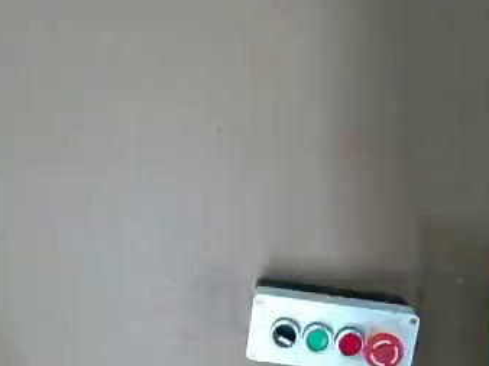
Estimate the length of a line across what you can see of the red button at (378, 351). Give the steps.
Actual size ≈ 3.8 cm
Opposite edges: (365, 351), (402, 351)
Size in the image = 402 - 365 = 37 px
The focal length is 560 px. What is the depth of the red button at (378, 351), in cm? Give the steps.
Distance from the camera = focal length × actual size / size in the image = 560 × 3.8 / 37 = 57.5 cm
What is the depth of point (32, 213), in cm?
62.0
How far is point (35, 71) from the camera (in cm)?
59.4
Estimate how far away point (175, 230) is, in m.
0.623
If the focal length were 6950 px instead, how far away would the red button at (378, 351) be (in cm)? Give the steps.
Distance from the camera = focal length × actual size / size in the image = 6950 × 3.8 / 37 = 713.8 cm
